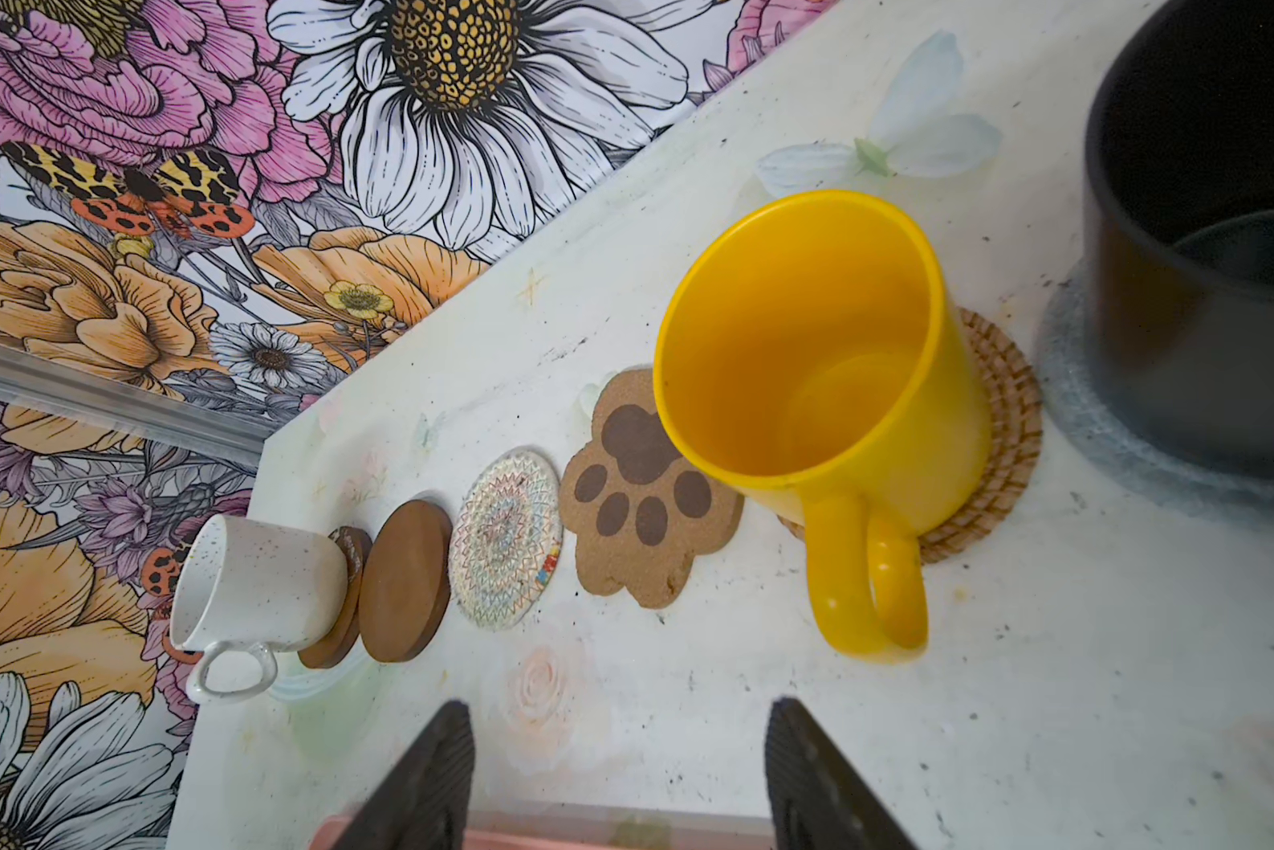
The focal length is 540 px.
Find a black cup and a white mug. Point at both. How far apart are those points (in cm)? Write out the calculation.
Black cup: pixel (1246, 120), depth ≈ 13.4 cm
White mug: pixel (261, 582), depth ≈ 38.7 cm
Difference in the image plane ≈ 44.7 cm
Depth difference = 38.7 - 13.4 = 25.3 cm
Distance = √(difference in the image plane² + depth difference²) = √(44.7² + 25.3²) = 51.4 cm
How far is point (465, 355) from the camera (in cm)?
46.1
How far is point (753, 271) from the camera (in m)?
0.178
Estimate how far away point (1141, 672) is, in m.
0.156
